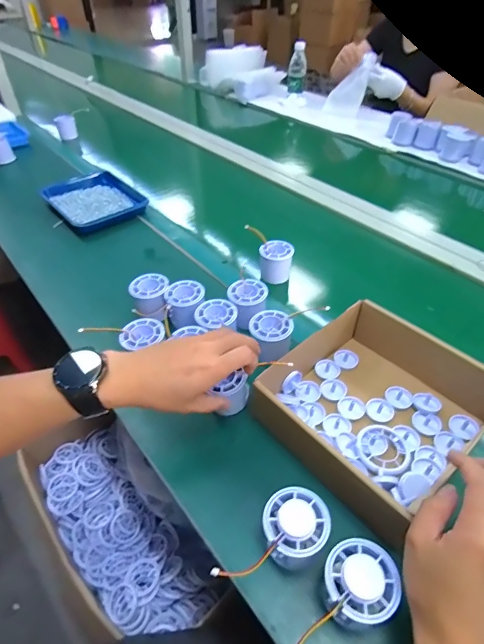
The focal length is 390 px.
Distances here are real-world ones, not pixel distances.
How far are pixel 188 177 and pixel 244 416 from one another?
191.8 centimetres

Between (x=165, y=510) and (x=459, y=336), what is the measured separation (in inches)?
22.79

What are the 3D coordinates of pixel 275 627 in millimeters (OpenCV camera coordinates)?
(28, 253, 325)

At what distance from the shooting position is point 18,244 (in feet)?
2.560

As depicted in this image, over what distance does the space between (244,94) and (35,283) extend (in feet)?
3.413

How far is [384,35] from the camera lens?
135.7 cm

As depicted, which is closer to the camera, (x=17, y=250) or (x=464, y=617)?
(x=464, y=617)

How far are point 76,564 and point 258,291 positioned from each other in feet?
1.937

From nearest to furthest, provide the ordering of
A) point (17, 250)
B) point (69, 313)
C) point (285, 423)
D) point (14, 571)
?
1. point (285, 423)
2. point (69, 313)
3. point (17, 250)
4. point (14, 571)

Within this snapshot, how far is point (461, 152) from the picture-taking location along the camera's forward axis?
0.995 metres

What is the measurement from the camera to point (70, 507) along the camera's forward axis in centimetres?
76.5

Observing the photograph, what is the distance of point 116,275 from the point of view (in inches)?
27.66

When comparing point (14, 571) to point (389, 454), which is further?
point (14, 571)

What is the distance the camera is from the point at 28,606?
923 millimetres

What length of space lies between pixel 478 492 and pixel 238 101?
143.6 centimetres

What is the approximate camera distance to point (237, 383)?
443mm

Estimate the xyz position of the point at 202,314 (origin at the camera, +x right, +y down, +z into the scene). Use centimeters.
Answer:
(-5.2, -1.0, 52.3)

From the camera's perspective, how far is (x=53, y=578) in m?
0.960

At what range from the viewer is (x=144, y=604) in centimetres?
63.5

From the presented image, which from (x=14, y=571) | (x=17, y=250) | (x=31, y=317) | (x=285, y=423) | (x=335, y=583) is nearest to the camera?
(x=335, y=583)

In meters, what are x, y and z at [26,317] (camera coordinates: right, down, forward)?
(-0.780, -0.018, 1.424)

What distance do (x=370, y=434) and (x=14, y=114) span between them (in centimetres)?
147.4

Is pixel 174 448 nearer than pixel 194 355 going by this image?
No
